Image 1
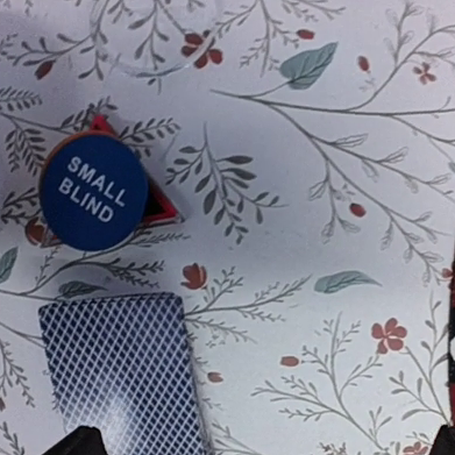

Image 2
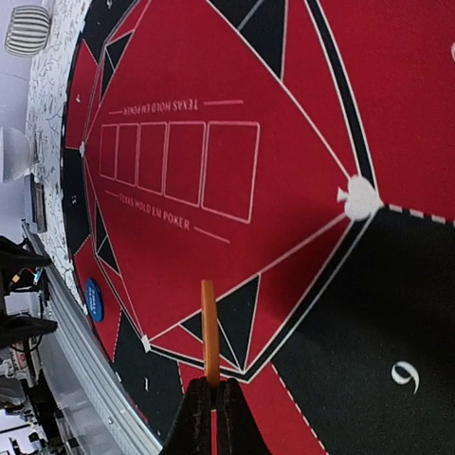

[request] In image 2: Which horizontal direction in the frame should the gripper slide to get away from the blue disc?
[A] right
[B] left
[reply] [A] right
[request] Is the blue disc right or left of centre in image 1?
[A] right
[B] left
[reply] [B] left
